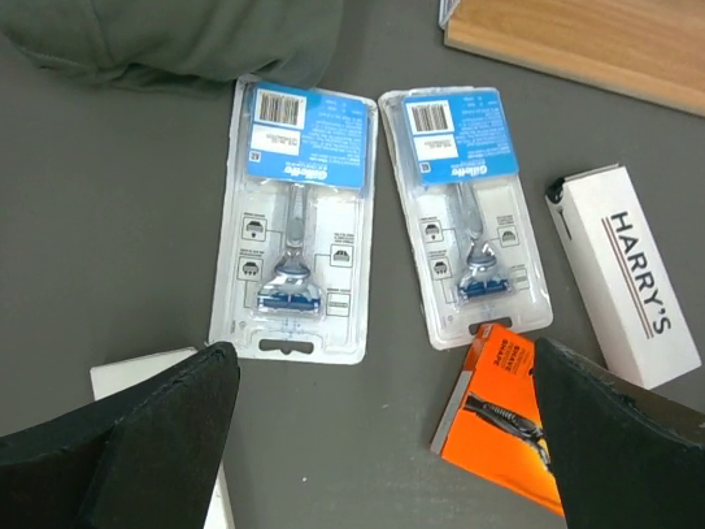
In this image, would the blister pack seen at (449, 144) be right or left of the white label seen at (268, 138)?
right

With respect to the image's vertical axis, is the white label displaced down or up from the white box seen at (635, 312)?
up

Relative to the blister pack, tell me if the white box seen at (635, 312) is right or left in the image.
right

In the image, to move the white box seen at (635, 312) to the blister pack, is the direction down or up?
up

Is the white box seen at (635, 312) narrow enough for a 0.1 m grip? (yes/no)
yes

